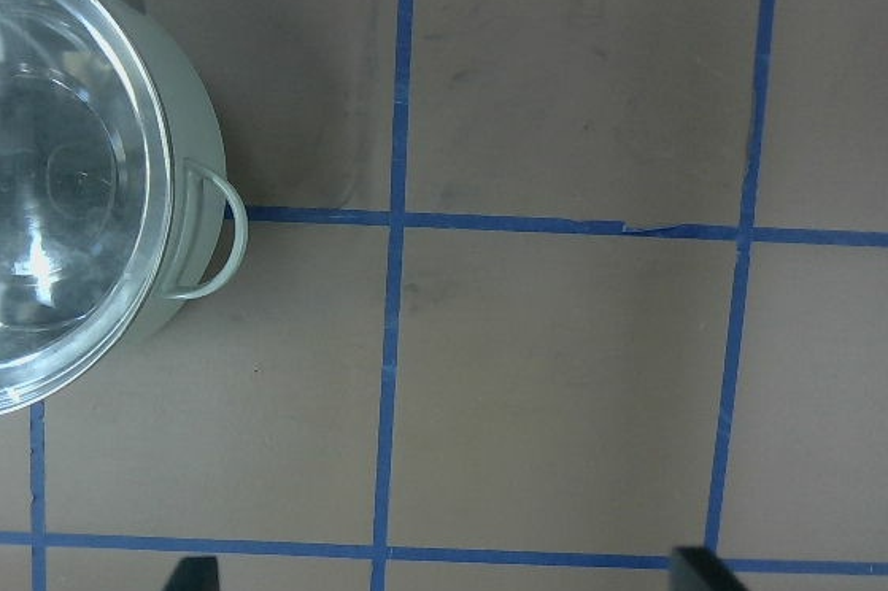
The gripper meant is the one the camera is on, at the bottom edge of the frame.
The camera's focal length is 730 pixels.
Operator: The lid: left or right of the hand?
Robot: Left
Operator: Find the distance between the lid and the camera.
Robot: 15.1 inches
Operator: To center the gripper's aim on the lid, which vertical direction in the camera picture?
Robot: Up
